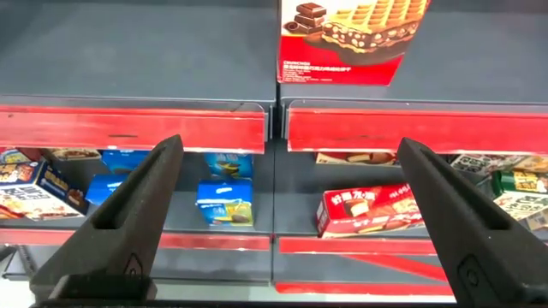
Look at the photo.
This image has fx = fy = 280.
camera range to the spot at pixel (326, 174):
0.612 meters
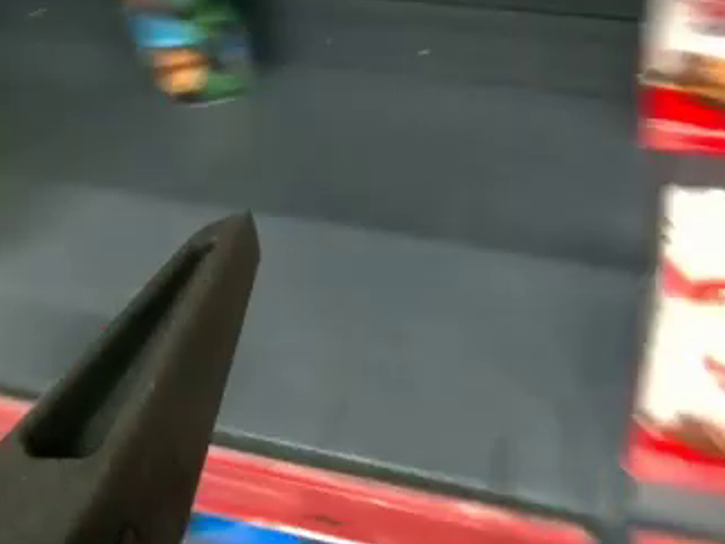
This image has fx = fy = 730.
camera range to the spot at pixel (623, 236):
0.399 meters
